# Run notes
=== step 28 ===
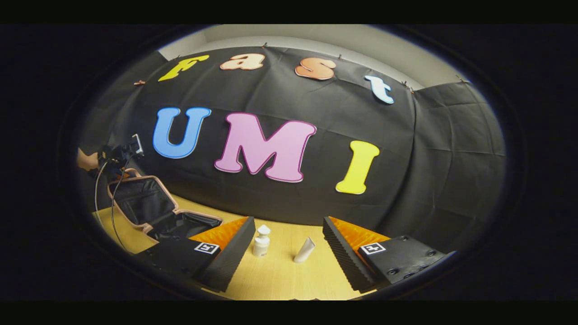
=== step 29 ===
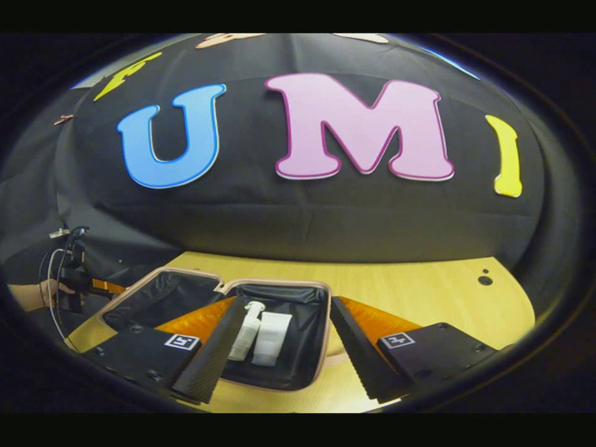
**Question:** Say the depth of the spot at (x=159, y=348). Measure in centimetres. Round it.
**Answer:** Roughly 4 centimetres

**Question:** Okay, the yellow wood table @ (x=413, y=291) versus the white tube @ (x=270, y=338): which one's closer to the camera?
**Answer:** The white tube

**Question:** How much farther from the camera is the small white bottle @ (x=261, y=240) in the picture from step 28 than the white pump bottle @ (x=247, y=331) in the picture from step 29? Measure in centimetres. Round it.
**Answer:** 9 centimetres

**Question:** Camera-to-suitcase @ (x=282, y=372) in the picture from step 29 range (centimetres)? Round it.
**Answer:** Roughly 20 centimetres

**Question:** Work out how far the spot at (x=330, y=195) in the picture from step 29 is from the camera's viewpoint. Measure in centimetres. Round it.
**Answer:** Roughly 38 centimetres

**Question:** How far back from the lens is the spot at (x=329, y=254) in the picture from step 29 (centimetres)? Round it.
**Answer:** Roughly 50 centimetres

